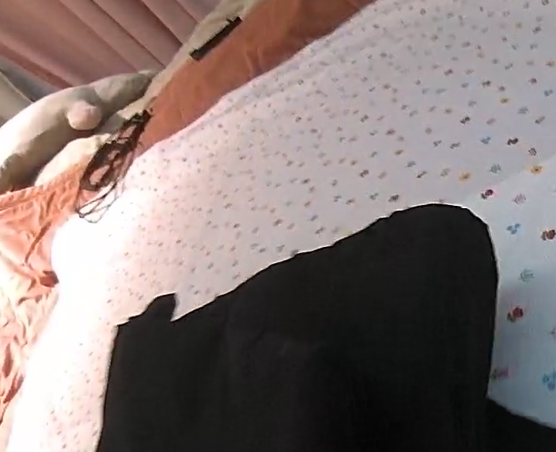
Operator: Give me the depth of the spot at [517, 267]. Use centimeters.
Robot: I'd estimate 19.6 cm.
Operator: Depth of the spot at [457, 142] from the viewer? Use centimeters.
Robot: Its depth is about 29.8 cm.
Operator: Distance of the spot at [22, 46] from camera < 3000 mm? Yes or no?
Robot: Yes.
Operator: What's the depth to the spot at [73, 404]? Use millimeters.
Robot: I'd say 529 mm.
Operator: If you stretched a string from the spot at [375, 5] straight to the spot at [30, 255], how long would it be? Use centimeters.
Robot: ~86.1 cm
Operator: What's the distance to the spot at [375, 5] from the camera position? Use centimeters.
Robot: 59.5 cm from the camera.
